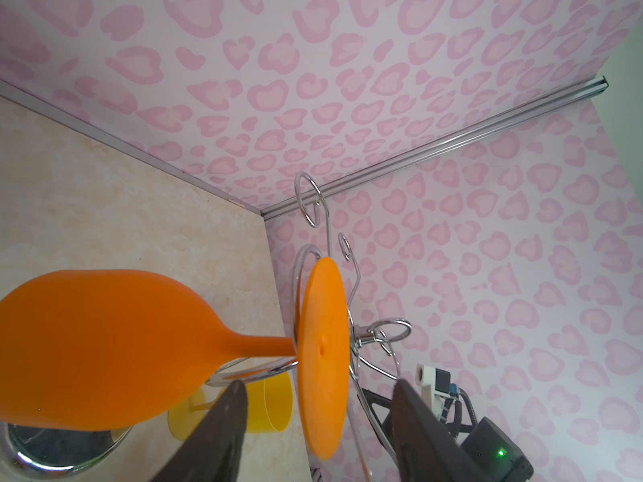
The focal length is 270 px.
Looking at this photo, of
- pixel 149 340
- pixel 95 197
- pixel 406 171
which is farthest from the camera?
pixel 406 171

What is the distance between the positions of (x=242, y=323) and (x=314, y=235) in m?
0.363

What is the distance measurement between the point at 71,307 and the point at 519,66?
0.798 meters

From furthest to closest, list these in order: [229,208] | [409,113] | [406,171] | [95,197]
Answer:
[406,171] > [229,208] > [409,113] > [95,197]

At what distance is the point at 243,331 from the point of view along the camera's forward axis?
0.611m

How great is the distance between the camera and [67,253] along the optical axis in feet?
1.079

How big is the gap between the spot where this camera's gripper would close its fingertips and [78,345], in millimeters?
116

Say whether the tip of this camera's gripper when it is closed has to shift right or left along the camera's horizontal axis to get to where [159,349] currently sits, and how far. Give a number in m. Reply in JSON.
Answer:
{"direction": "left", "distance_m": 0.075}

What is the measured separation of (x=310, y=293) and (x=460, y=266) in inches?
29.40

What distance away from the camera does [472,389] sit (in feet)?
2.285

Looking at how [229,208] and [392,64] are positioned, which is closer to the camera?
[392,64]

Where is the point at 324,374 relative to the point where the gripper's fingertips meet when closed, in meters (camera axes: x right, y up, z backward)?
(0.003, -0.002, -0.021)

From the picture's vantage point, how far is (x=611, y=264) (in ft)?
2.126

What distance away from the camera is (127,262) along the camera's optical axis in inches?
15.71

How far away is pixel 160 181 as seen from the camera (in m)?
0.502

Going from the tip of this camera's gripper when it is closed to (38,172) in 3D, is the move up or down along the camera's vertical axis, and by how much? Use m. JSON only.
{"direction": "up", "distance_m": 0.129}

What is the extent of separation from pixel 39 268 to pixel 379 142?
0.681m

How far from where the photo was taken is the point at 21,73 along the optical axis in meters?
0.328

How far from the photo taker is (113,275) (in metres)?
0.147

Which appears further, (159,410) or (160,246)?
(160,246)

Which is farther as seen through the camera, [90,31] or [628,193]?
[628,193]

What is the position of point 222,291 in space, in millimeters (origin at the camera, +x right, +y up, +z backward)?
(-216, -102, -579)

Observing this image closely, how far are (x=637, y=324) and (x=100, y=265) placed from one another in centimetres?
105.9

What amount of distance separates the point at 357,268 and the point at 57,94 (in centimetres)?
69.7

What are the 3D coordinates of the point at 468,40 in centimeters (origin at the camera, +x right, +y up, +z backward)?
(26.1, 33.4, -48.4)

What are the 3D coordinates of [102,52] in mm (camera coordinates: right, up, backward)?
(-275, 222, -334)

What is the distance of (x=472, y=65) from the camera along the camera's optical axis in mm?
544
